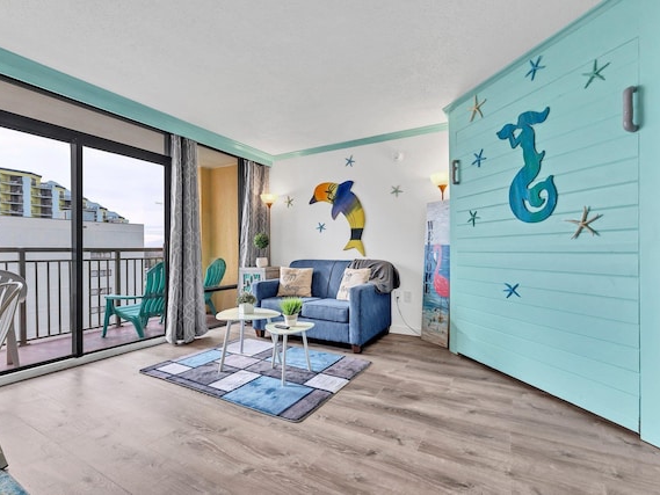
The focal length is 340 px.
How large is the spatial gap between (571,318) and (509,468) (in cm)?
109

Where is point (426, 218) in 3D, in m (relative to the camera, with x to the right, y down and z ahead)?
(1.09, -0.33, 3.86)

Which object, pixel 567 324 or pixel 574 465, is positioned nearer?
pixel 574 465

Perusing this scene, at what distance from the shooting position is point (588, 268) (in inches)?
80.7

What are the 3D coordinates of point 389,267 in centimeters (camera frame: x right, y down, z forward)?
(68, 23, 388)

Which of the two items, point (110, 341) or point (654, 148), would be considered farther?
point (110, 341)

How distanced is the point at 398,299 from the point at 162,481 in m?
3.03

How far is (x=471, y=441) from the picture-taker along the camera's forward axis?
1.77 m

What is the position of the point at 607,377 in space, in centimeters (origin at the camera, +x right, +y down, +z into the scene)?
(159, 74, 195)

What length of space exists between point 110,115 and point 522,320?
393cm

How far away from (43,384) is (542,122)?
4051 millimetres

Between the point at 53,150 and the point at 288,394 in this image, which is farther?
the point at 53,150

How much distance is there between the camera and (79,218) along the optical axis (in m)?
2.93

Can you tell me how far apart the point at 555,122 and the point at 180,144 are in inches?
137

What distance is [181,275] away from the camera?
3657 millimetres

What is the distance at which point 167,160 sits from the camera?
3664 mm

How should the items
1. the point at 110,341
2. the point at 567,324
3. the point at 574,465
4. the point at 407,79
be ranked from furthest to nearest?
the point at 110,341
the point at 407,79
the point at 567,324
the point at 574,465

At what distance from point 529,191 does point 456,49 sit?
1132 millimetres

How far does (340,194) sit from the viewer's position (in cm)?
443

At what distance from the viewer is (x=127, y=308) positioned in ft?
12.1

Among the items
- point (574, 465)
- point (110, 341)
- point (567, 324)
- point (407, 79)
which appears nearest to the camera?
point (574, 465)

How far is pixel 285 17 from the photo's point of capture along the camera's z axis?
2.04m

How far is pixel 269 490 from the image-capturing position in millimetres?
1398
